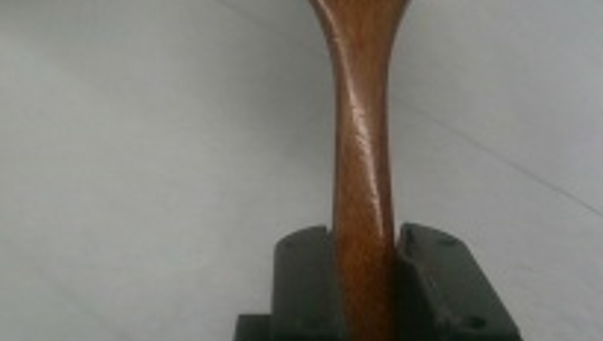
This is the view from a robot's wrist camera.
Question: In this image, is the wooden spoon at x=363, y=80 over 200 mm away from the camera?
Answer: Nope.

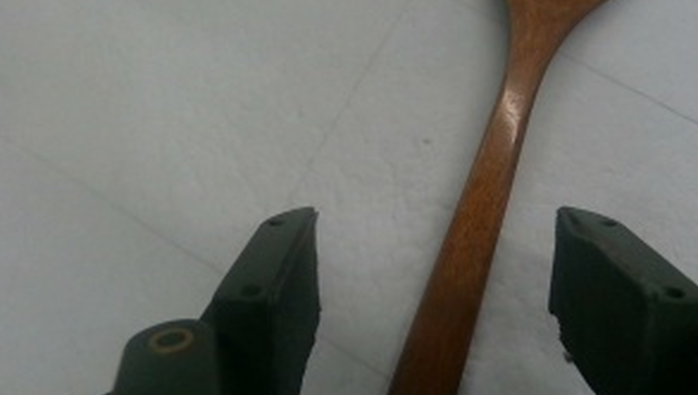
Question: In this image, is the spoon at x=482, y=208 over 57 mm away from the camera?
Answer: Yep.

